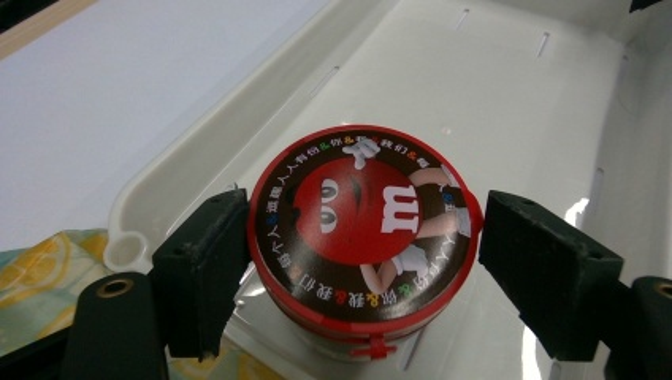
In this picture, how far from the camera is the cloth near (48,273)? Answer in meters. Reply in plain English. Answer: The distance from the camera to the cloth near (48,273) is 0.127 m.
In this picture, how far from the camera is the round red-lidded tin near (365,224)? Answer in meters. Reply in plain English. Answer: The distance from the camera to the round red-lidded tin near (365,224) is 0.088 m.
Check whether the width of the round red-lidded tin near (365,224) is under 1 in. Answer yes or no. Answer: no
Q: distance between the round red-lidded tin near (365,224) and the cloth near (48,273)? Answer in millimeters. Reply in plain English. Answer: The 3D distance between the round red-lidded tin near (365,224) and the cloth near (48,273) comes to 124 mm.
